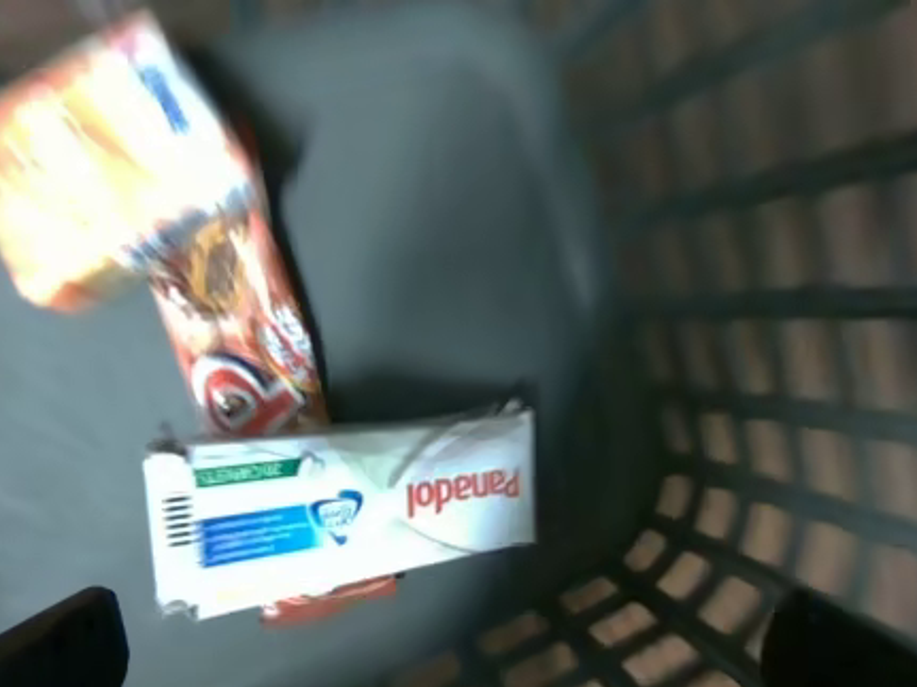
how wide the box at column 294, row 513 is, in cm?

~4.7 centimetres.

